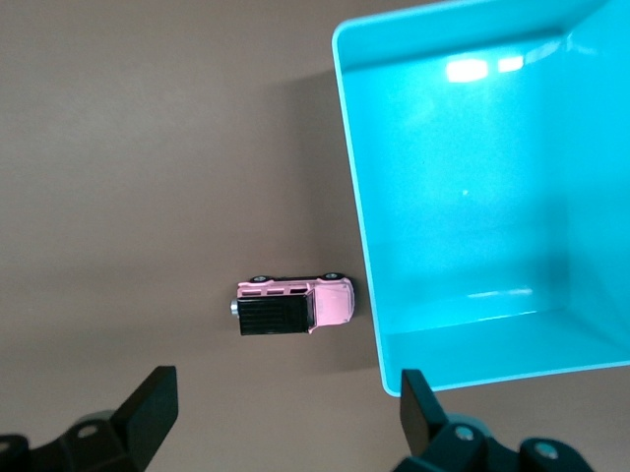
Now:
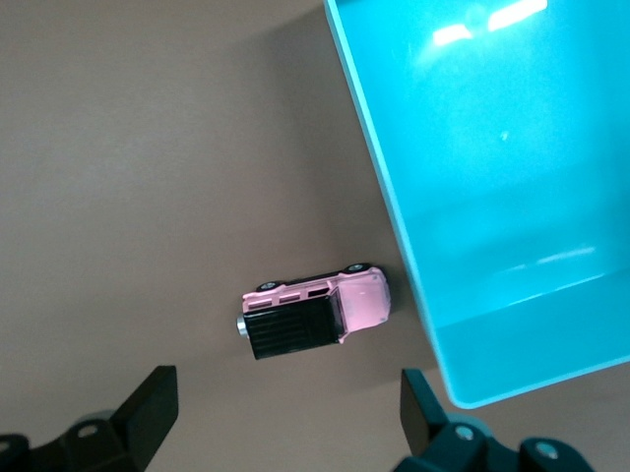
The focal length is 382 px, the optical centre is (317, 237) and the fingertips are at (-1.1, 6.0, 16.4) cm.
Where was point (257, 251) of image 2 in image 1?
[255, 250]
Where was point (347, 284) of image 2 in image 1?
[322, 288]
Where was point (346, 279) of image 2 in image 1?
[322, 284]
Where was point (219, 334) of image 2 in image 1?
[214, 311]
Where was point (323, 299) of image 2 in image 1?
[301, 297]
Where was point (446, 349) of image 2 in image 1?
[389, 351]
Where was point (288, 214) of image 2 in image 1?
[285, 225]
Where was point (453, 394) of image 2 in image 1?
[387, 385]
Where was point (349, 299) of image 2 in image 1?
[322, 300]
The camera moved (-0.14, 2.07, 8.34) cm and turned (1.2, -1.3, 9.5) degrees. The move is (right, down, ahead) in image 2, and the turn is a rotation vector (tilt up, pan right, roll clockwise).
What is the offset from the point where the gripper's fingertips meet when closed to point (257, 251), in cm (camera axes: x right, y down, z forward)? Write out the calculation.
In image 1: (255, 250)
Lens distortion: small
Without the rotation = (255, 250) rotated by (-1.2, 1.3, -9.5) degrees = (267, 267)
Disparity in y = 267 - 251 = 16 px
Pixels from centre = 267 - 237 = 30 px
Depth = (focal length * move down - pixels from centre * move ahead) / disparity = (382 * 2.07 - 30 * 8.34) / 16 = (790.74 - 250.2) / 16 = 540.54 / 16 = 33.8 cm
Right of the camera = (x - centre x) * depth / focal length = (257 - 317) * 33.8 / 382 = -5.3 cm
Down from the camera = (y - centre y) * depth / focal length = (251 - 237) * 33.8 / 382 = 1.2 cm
Offset = (right, down, depth) - fingertips = (-5.3, 1.2, 33.8) - (-1.1, 6.0, 16.4) = (-4.2, -4.8, 17.4) cm
Would the fingertips close on that exact spot? no
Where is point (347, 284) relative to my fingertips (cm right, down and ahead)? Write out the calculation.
In image 1: (322, 288)
Lens distortion: small
Without the rotation = (322, 288) rotated by (-1.2, 1.3, -9.5) degrees = (340, 294)
Disparity in y = 294 - 284 = 10 px
Pixels from centre = 294 - 237 = 57 px
Depth = (focal length * move down - pixels from centre * move ahead) / disparity = (382 * 2.07 - 57 * 8.34) / 10 = (790.74 - 475.38) / 10 = 315.36 / 10 = 31.5 cm
Right of the camera = (x - centre x) * depth / focal length = (347 - 317) * 31.5 / 382 = 2.5 cm
Down from the camera = (y - centre y) * depth / focal length = (284 - 237) * 31.5 / 382 = 3.9 cm
Offset = (right, down, depth) - fingertips = (2.5, 3.9, 31.5) - (-1.1, 6.0, 16.4) = (3.6, -2.1, 15.1) cm
Would the fingertips close on that exact spot? no
